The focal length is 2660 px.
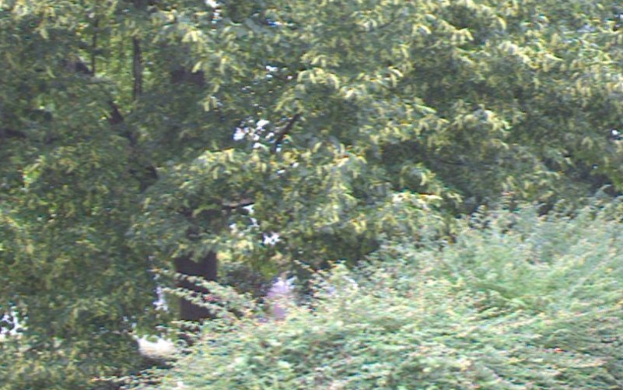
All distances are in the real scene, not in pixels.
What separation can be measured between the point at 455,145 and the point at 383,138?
0.98 m

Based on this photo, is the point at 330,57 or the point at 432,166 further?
the point at 432,166

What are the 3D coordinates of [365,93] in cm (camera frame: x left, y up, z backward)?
(-29, 54, -1418)

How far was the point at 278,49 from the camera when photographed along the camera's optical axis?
568 inches

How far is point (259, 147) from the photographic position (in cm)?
1472

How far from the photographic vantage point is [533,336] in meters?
12.6

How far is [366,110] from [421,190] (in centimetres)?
122

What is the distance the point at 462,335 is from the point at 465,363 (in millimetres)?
405

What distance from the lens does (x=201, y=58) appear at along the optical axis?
54.5 feet

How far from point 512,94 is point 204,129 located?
1923 millimetres

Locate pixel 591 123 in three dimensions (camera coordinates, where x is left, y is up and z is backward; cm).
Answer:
(-171, 43, -1623)

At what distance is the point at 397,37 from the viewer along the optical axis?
14.3 m

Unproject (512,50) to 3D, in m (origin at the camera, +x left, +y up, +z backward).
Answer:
(-1.18, 0.84, -15.61)

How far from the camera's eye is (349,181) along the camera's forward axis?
46.3 ft

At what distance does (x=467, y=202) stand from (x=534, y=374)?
3.79m

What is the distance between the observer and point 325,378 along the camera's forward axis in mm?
11956

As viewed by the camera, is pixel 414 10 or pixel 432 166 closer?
pixel 414 10

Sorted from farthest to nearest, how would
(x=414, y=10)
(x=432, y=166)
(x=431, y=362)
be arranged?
(x=432, y=166) > (x=414, y=10) > (x=431, y=362)

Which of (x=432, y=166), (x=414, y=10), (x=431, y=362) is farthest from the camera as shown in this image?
(x=432, y=166)

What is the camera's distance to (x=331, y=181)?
14304 millimetres

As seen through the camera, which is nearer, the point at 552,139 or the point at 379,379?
the point at 379,379

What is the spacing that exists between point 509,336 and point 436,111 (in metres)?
2.57

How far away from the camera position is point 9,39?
14283mm
